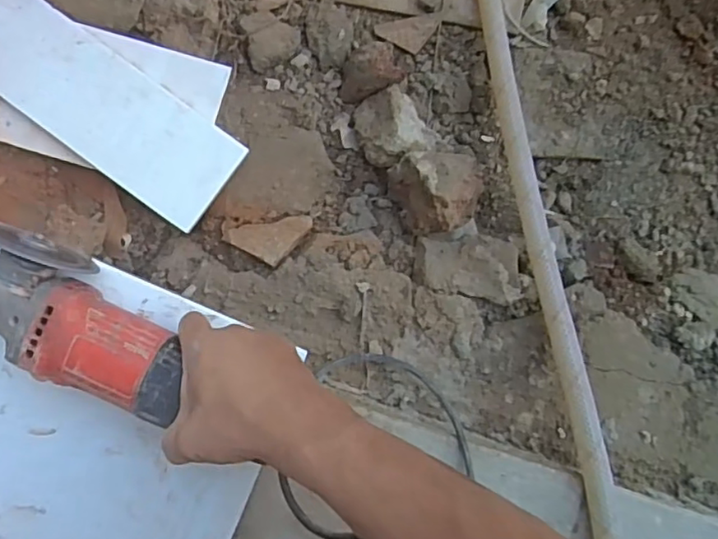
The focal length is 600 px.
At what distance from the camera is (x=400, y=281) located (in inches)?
21.76

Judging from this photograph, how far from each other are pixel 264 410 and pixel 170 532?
0.642ft

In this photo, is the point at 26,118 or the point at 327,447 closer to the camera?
the point at 327,447

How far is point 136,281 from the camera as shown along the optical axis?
0.468 m

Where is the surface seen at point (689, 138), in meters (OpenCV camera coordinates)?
(0.341, -0.139, 0.651)

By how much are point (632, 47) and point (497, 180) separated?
0.204m

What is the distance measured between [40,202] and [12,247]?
0.149 metres

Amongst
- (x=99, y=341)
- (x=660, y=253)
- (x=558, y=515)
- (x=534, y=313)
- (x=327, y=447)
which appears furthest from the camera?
(x=660, y=253)

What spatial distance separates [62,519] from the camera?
1.536 feet

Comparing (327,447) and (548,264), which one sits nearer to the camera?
(327,447)

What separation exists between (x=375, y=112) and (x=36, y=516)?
0.454m

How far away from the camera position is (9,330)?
39.8 cm

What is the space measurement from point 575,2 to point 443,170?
0.242 metres

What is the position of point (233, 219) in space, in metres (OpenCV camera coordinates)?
(-0.119, -0.049, 0.559)

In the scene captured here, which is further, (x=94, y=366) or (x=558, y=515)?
(x=558, y=515)

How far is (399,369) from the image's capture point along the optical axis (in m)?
0.534

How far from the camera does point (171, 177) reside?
53.2 centimetres

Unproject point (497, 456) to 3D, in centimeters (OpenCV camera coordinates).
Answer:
(10.9, 14.8, 51.0)

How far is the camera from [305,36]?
0.590 metres

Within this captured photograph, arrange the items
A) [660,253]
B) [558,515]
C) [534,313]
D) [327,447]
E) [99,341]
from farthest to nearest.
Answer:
[660,253] → [534,313] → [558,515] → [99,341] → [327,447]

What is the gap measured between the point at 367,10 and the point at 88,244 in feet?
1.193

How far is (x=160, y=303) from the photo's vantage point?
473mm

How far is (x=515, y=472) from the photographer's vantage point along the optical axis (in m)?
0.513
